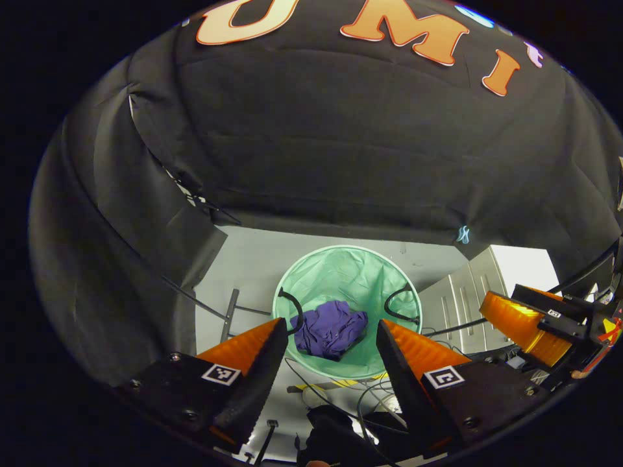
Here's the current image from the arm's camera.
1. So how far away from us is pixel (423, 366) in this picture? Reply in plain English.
Seen from the camera, pixel (423, 366) lies at a depth of 7 centimeters.
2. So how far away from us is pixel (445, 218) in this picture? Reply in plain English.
Seen from the camera, pixel (445, 218) lies at a depth of 90 centimeters.
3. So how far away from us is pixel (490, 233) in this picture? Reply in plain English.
Seen from the camera, pixel (490, 233) lies at a depth of 87 centimeters.
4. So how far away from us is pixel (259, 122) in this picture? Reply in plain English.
Seen from the camera, pixel (259, 122) lies at a depth of 56 centimeters.
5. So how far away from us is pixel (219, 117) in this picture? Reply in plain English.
Seen from the camera, pixel (219, 117) lies at a depth of 52 centimeters.
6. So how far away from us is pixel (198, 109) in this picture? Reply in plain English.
Seen from the camera, pixel (198, 109) lies at a depth of 48 centimeters.
